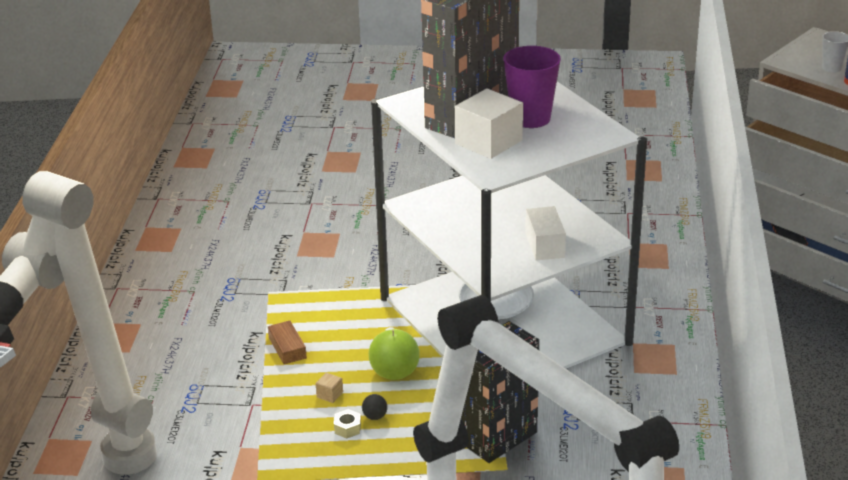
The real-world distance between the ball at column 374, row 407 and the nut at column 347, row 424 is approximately 0.05 m.
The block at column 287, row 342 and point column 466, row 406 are 0.37 m apart.
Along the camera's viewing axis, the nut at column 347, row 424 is 2.24 m out.
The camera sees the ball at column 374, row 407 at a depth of 2.26 m.
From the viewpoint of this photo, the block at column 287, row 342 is 2.41 m away.
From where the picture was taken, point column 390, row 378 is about 2.34 m away.
